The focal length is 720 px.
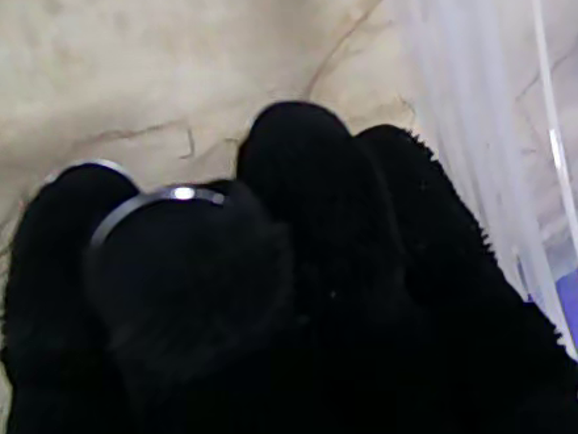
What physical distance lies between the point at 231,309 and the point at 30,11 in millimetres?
73

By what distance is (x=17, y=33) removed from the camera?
0.439 ft

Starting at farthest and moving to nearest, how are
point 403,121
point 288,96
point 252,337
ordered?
point 403,121 > point 288,96 > point 252,337

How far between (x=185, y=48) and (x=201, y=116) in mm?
16

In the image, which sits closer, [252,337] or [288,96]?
[252,337]

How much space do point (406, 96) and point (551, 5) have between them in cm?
4.2

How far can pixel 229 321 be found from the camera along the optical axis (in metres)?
0.09

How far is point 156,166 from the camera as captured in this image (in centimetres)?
16.0

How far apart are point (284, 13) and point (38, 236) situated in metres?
0.07

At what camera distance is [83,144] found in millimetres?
151

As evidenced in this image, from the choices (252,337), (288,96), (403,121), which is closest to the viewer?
(252,337)

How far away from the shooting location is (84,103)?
0.15m

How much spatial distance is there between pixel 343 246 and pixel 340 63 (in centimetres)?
7.1

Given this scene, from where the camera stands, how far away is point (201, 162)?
0.534 ft

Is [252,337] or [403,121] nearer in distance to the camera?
[252,337]

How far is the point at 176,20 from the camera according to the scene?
14.1 cm

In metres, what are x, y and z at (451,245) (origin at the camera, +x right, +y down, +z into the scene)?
(0.024, 0.004, 0.105)

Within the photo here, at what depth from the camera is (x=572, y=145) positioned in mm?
188

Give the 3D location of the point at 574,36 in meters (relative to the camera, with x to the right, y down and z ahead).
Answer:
(0.073, -0.046, 0.172)

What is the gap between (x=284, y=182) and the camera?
0.10m

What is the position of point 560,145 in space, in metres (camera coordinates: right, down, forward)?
(0.074, -0.020, 0.187)

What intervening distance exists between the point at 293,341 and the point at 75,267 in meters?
0.03
